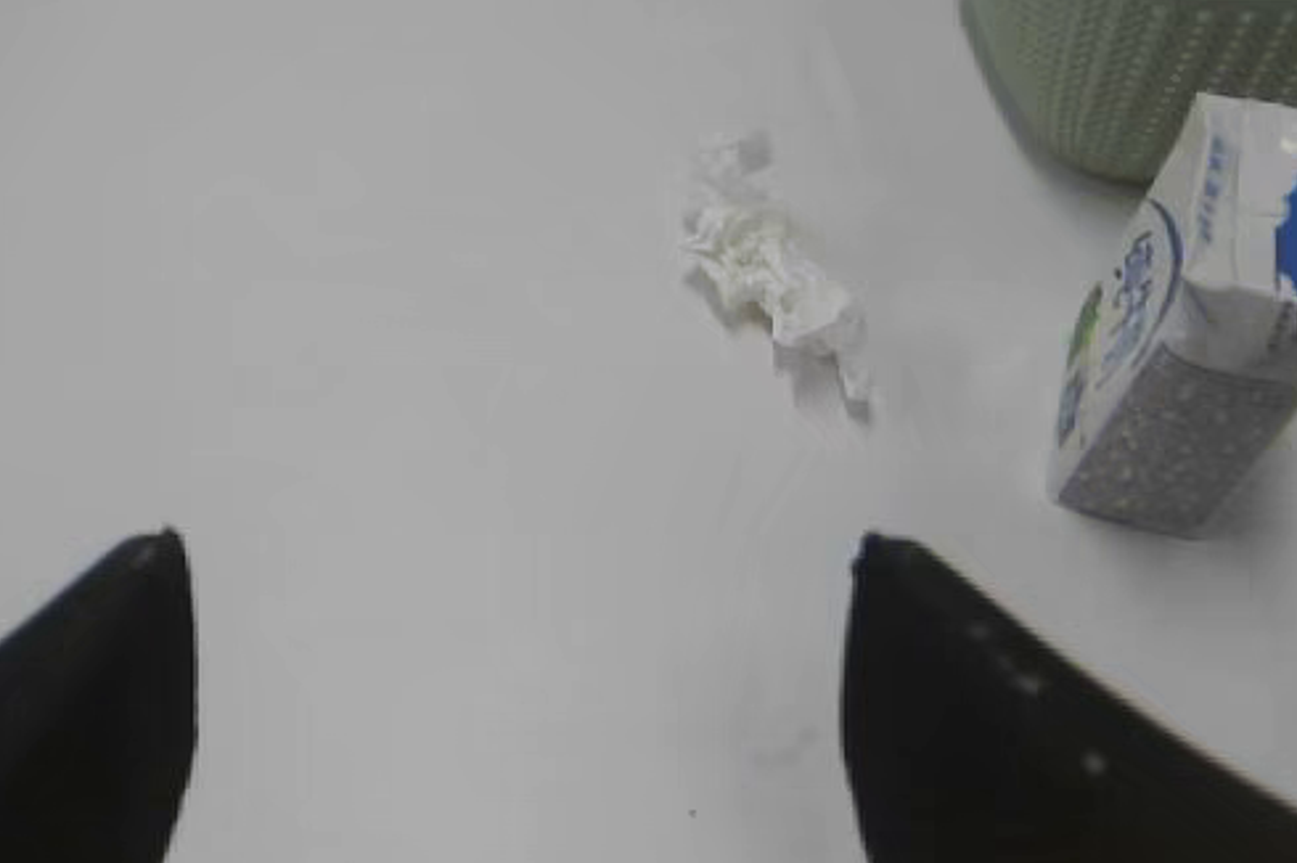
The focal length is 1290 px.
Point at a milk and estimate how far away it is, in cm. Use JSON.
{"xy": [1203, 342], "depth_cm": 30.4}
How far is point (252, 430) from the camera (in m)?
0.412
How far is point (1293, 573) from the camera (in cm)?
36.0
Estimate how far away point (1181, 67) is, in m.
0.390
